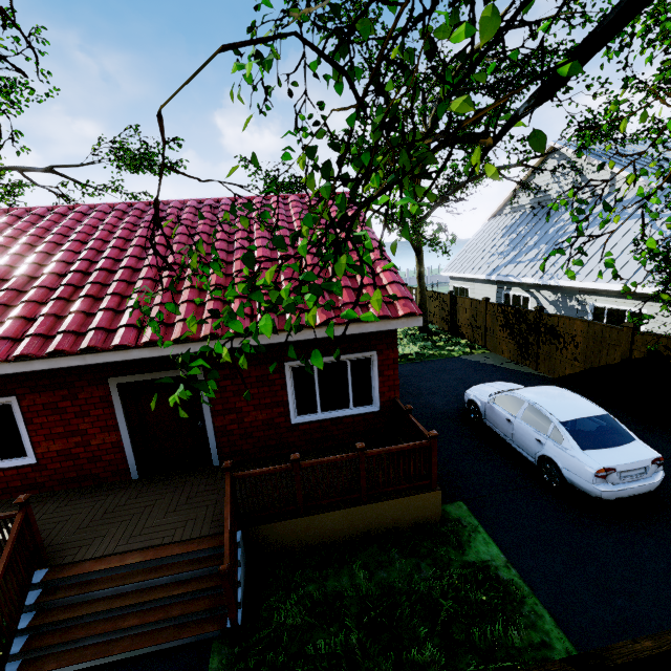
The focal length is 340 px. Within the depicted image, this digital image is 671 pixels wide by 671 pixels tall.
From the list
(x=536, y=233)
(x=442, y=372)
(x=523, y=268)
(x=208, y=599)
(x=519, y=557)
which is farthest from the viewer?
(x=536, y=233)

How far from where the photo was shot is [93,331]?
19.5ft

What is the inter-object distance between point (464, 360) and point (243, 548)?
12138 mm

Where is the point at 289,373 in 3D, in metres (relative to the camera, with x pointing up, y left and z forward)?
(-0.81, 0.97, 7.12)

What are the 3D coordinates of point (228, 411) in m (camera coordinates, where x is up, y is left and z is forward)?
(-1.60, 2.27, 7.08)

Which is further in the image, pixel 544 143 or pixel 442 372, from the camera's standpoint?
pixel 442 372

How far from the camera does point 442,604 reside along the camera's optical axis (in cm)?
483

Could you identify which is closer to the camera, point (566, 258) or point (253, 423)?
point (253, 423)

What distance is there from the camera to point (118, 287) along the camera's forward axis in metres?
6.91

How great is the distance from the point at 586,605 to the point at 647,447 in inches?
133

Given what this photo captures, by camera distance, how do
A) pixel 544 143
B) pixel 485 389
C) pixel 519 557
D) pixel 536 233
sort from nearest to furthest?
1. pixel 544 143
2. pixel 519 557
3. pixel 485 389
4. pixel 536 233

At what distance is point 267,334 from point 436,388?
11191mm

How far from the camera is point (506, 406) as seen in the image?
920 cm

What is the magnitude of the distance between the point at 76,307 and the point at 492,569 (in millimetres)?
8592

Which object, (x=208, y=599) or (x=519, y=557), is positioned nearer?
(x=208, y=599)

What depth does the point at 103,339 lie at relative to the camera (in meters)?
5.92

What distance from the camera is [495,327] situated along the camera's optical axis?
1533 centimetres

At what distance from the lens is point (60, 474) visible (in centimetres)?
675

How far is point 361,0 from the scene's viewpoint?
35.3 ft

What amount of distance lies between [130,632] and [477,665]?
15.1 ft

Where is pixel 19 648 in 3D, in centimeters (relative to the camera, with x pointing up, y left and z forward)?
(-411, 416, 441)

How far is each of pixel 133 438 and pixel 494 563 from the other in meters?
7.02

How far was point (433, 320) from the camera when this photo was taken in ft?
70.4
